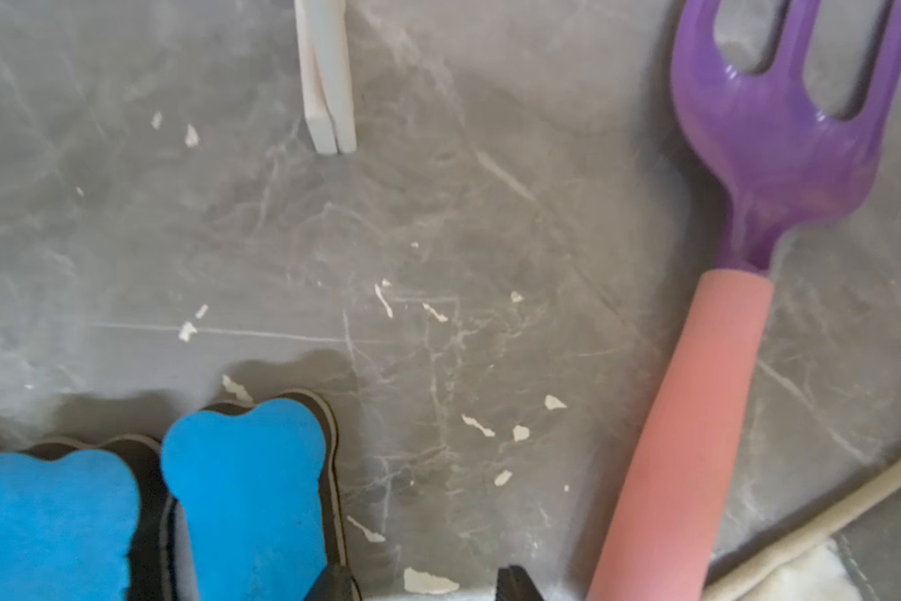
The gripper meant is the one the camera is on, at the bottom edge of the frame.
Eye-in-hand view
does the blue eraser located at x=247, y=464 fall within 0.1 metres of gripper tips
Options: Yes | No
Yes
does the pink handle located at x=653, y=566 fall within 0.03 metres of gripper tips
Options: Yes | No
No
